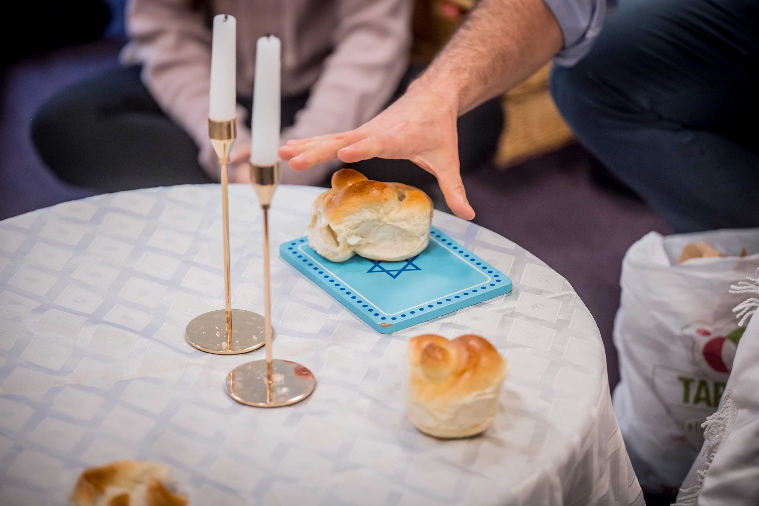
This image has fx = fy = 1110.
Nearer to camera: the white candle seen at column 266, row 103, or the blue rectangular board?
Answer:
The white candle
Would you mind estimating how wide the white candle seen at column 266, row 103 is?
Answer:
About 1.9 centimeters
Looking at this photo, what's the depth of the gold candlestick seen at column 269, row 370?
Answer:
About 98.8 centimeters
